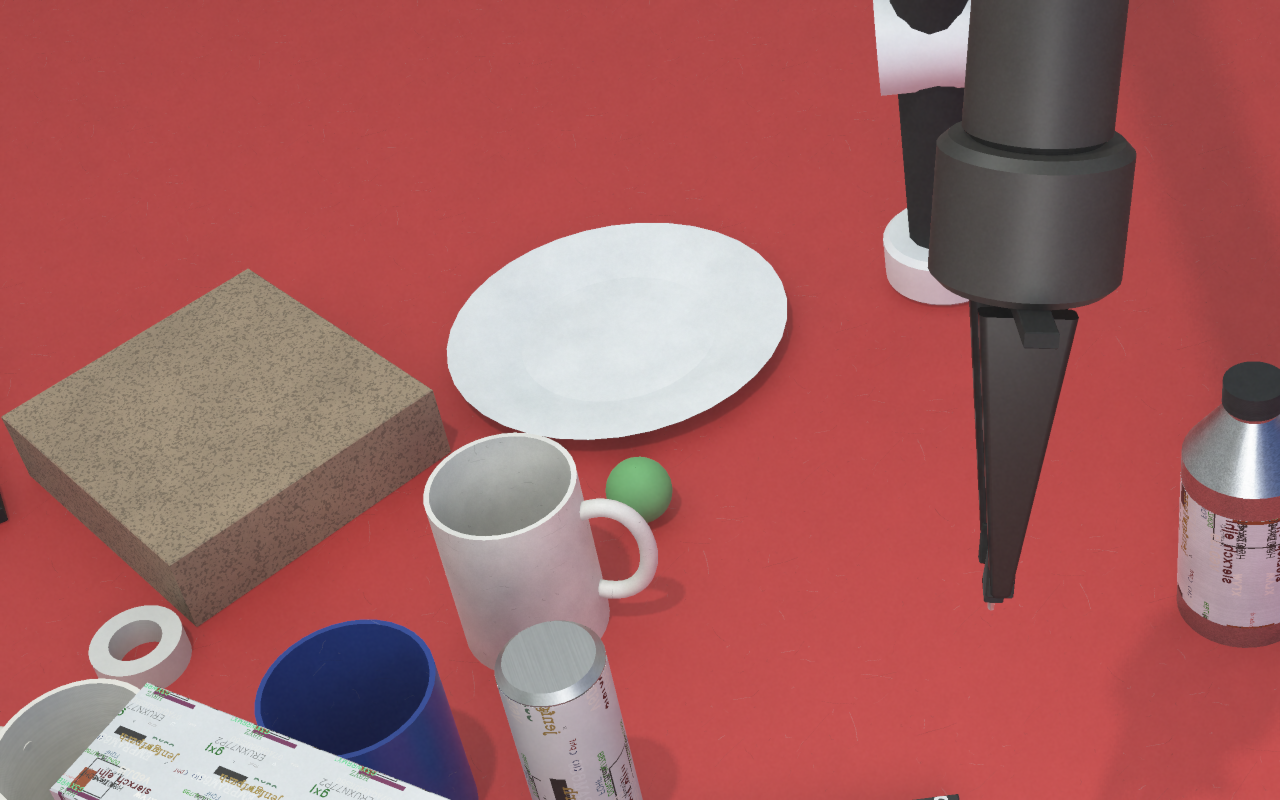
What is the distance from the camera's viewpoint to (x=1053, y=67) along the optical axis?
0.64 m

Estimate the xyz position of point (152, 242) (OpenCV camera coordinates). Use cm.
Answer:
(-37.4, -12.1, 146.9)

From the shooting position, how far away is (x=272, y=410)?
119.9 centimetres

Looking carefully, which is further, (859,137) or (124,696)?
(859,137)

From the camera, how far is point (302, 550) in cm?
117.1

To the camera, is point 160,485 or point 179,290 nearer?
point 160,485

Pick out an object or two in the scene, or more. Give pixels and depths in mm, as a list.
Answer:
- plate [617, 331]: 1287 mm
- ball [641, 486]: 1120 mm

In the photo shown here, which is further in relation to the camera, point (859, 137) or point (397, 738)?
point (859, 137)

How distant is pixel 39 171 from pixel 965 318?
792mm

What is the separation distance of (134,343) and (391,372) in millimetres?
194

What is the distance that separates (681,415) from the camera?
3.917ft

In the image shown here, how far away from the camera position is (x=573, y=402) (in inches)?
48.59

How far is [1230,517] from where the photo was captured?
948 mm

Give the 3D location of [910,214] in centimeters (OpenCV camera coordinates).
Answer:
(17.6, -12.1, 124.7)

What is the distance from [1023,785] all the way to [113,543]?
22.68 inches

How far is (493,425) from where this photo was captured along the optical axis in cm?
123.8

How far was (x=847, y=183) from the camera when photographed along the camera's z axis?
4.538ft

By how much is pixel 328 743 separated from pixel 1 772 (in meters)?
0.17
